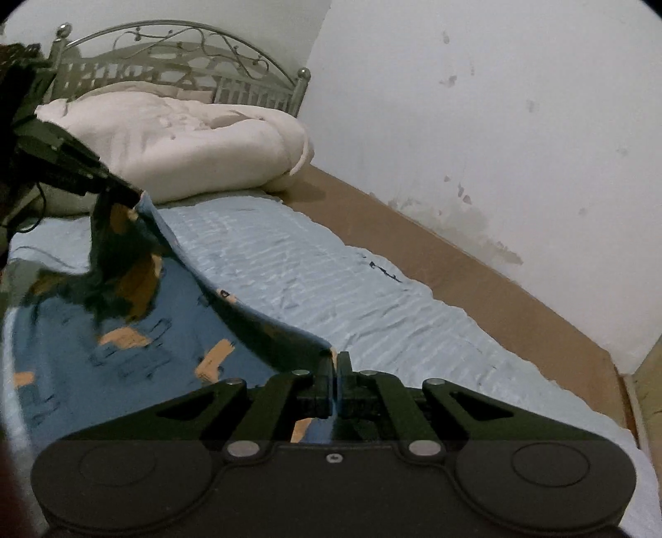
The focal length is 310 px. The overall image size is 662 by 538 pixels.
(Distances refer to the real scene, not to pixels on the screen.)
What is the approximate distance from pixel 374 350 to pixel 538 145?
1.177m

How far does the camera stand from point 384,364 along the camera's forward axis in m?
0.398

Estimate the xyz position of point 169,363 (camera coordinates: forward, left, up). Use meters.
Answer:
(0.269, 0.165, -0.077)

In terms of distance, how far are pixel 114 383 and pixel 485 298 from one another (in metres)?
0.944

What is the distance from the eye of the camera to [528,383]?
42.6cm

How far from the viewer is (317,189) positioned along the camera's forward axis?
132.4 cm

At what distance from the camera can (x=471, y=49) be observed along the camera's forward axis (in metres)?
1.026

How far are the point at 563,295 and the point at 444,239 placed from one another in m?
0.599

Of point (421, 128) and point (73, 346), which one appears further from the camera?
point (421, 128)

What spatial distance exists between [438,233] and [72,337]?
139.9 cm

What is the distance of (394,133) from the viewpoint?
1400 mm

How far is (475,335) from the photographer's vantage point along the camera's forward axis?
50.9 centimetres

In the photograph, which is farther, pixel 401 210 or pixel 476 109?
pixel 401 210

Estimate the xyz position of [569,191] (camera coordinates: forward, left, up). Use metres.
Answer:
(0.940, -0.943, 0.378)

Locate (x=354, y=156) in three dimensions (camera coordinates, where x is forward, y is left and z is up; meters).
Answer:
(1.586, -0.107, 0.701)

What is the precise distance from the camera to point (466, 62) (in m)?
1.067

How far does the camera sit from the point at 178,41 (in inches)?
40.25

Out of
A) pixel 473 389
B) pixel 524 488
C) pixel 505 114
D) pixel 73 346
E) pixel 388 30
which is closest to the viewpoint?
pixel 524 488

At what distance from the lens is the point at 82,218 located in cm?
44.1

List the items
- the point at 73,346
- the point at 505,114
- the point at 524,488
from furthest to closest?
the point at 505,114 > the point at 73,346 > the point at 524,488

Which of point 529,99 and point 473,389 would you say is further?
point 529,99

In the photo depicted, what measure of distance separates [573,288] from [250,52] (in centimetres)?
199.6

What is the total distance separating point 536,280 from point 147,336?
133.6 centimetres
